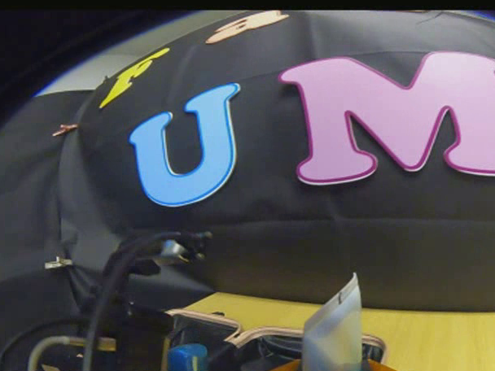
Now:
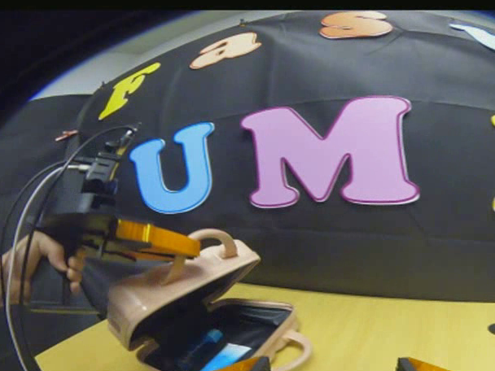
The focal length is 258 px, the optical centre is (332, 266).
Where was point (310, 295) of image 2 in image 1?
[386, 316]
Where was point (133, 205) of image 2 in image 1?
[131, 198]
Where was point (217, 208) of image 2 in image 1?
[246, 192]
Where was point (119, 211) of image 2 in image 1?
[116, 206]
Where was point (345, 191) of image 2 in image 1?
[451, 156]
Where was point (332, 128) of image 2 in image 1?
[416, 77]
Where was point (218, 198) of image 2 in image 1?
[247, 178]
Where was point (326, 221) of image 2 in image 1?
[419, 205]
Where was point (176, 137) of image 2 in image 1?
[188, 106]
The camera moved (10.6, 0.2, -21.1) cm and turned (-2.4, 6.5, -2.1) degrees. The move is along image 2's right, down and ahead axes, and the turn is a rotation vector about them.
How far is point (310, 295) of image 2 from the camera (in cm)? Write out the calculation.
Same point in image 1: (386, 316)
Lens distortion: too large to triangulate
Depth by eye ≈ 70.6 cm
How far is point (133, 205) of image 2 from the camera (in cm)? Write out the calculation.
Same point in image 1: (131, 198)
Lens distortion: too large to triangulate
Depth by eye ≈ 64.6 cm
